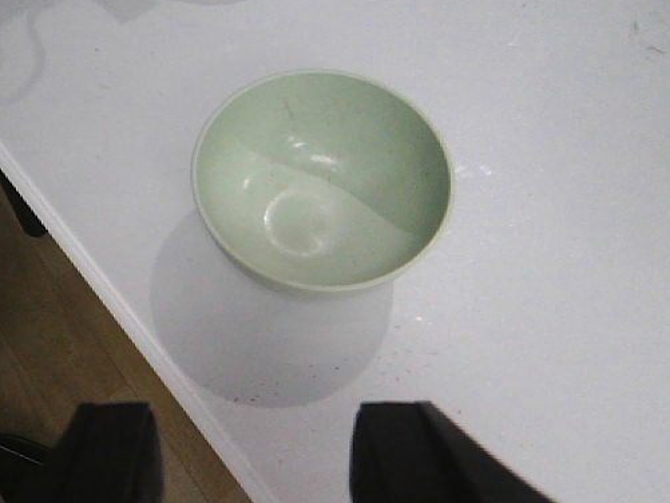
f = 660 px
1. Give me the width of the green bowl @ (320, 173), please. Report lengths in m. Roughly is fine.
0.13 metres
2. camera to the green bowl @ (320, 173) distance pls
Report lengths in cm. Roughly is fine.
39 centimetres
